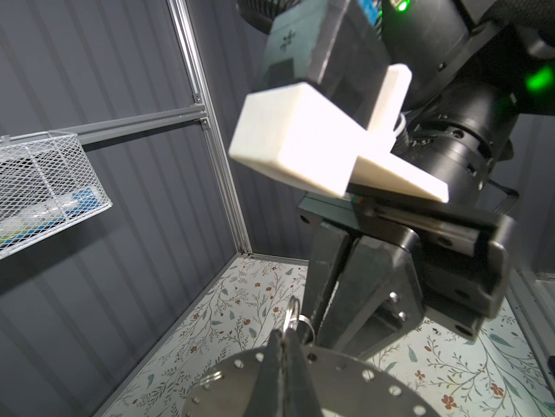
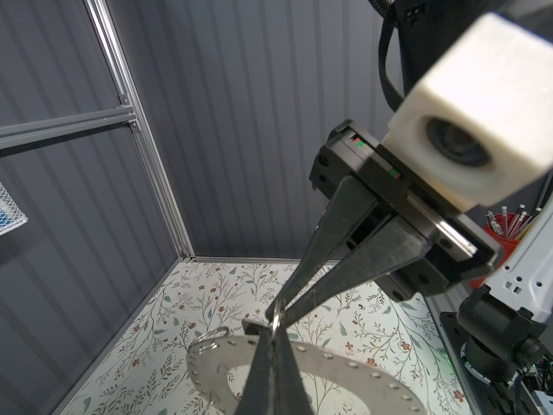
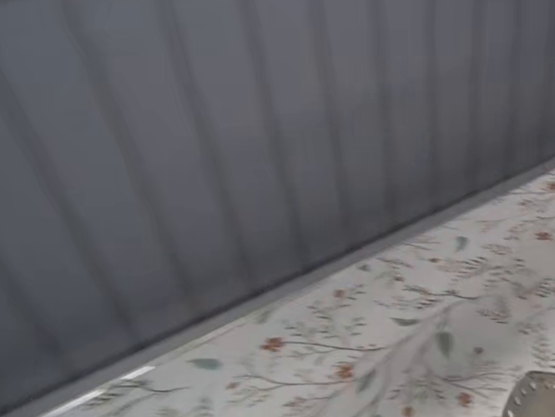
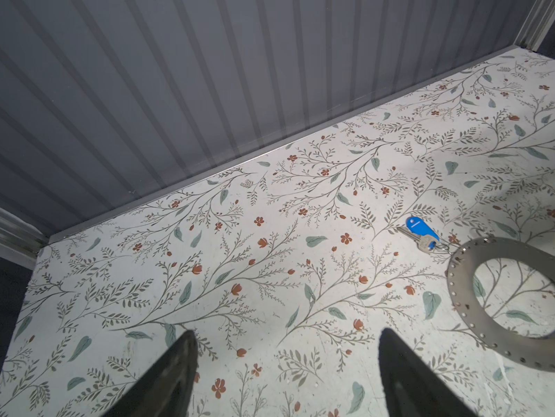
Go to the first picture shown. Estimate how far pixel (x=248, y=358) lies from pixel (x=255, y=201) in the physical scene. It's about 26.3 in.
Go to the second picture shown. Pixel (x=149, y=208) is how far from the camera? I'd say 27.7 in.
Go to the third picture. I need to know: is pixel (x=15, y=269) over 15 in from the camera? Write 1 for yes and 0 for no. 1
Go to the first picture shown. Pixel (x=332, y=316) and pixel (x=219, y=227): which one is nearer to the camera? Pixel (x=332, y=316), by the look of it.
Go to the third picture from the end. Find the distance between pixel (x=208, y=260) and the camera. It's roughly 30.2 in from the lens.
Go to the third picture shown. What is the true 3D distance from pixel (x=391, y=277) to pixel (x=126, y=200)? approx 9.4 in
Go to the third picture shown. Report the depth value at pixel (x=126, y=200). 20.5 in.
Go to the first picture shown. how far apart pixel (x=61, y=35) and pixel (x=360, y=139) Straight line: 22.6 in.
